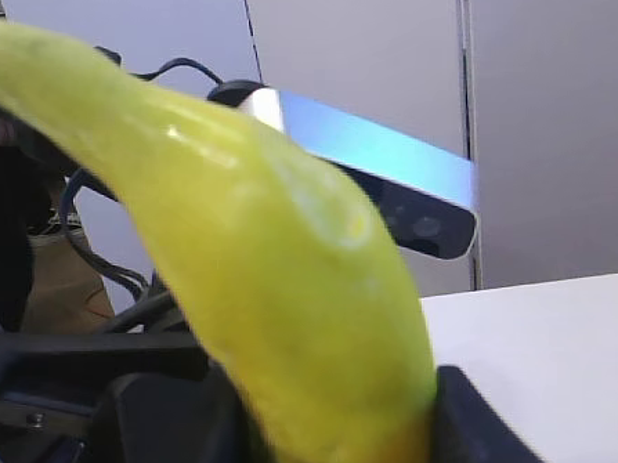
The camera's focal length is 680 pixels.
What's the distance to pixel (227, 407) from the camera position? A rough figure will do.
0.10 meters
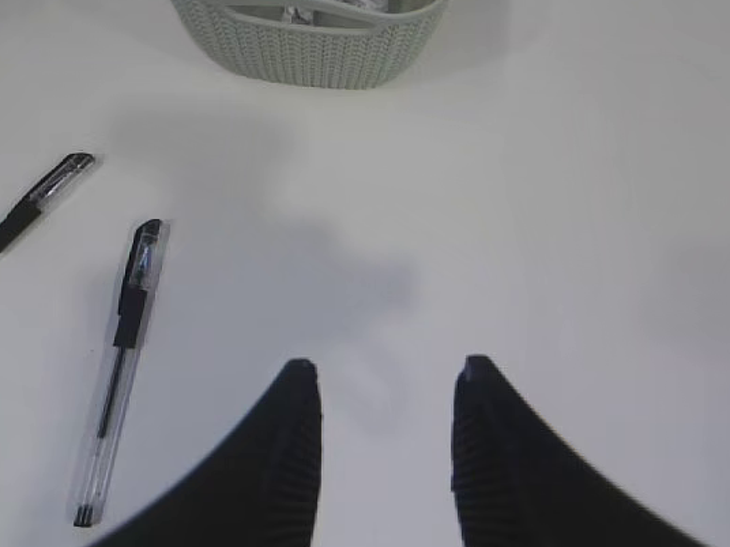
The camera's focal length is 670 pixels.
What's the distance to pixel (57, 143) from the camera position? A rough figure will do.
0.37 meters
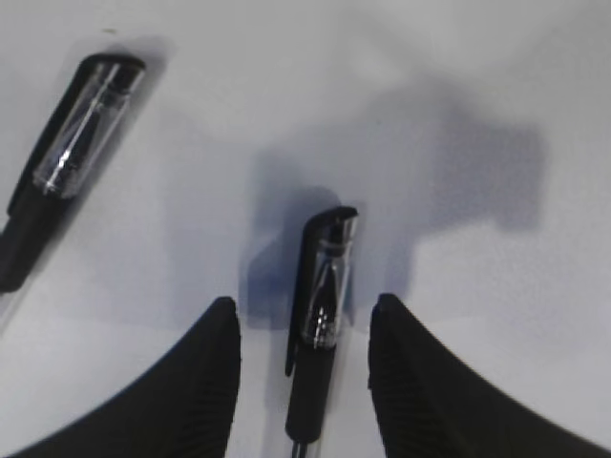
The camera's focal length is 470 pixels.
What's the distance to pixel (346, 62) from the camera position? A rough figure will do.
0.11 meters
